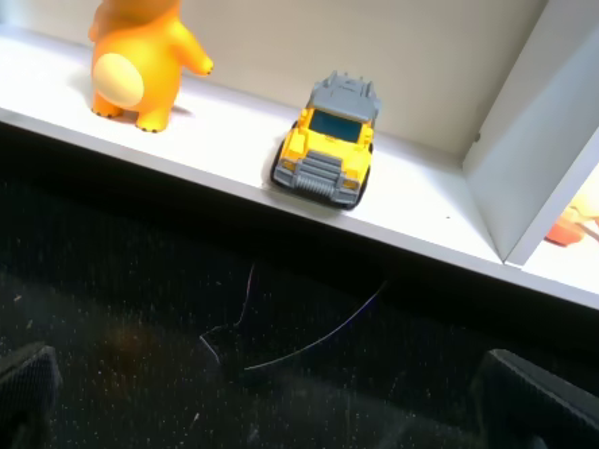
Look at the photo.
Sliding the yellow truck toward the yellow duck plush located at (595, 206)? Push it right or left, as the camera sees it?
right
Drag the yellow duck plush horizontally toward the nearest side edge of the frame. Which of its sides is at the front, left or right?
right
